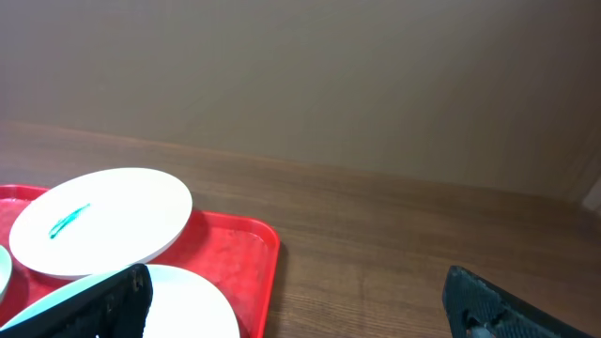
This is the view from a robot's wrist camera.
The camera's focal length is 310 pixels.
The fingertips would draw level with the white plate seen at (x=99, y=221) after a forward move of 0.241 m.
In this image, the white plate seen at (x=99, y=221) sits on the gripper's left.
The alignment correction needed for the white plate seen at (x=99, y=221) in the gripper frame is 0.249 m to the left and 0.145 m down.
